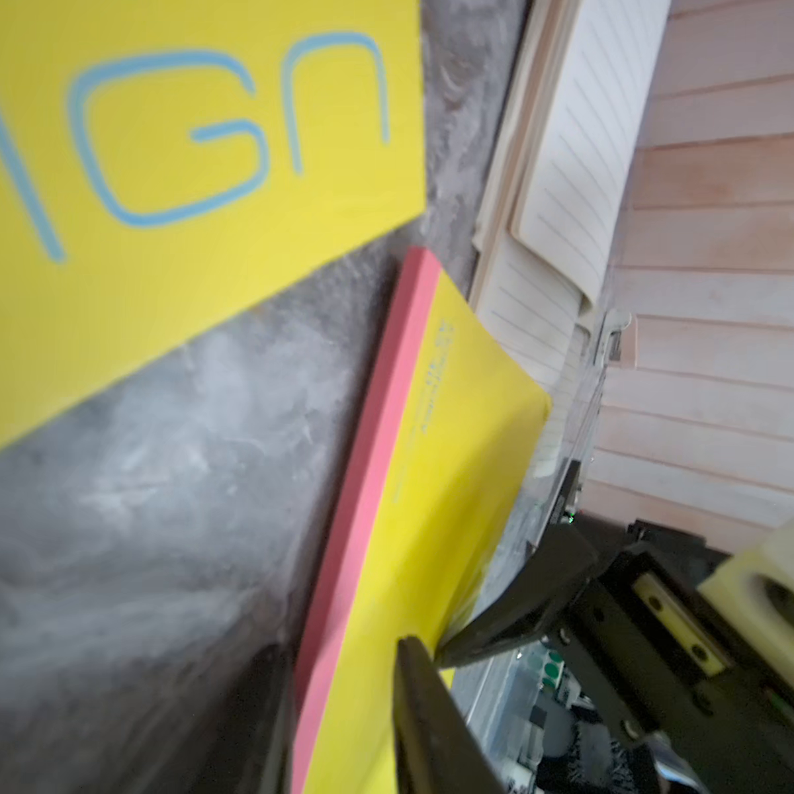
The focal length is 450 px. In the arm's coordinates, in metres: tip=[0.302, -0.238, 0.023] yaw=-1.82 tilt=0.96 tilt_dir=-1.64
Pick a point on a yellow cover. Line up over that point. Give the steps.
Yellow cover: pixel (16, 188)
Going straight down, the gripper lands at: (323, 646)
Offset right in the image: about -0.044 m
Offset up in the image: about 0.083 m
Image right, in the arm's axes = (cos(yaw), sin(yaw)) = (cos(-1.82), sin(-1.82)) = (-0.247, -0.969)
Image up, in the arm's axes = (-sin(yaw), cos(yaw)) = (0.969, -0.247)
Move = offset right * image right + offset up * image up = -0.044 * (-0.247, -0.969) + 0.083 * (0.969, -0.247) = (0.091, 0.022) m
Target = tip + move = (0.302, -0.238) + (0.091, 0.022) = (0.393, -0.216) m
Distance to move = sqrt(0.091^2 + 0.022^2) = 0.094 m
Lined up to begin with (within 0.02 m)? 0.094 >= 0.02, so no
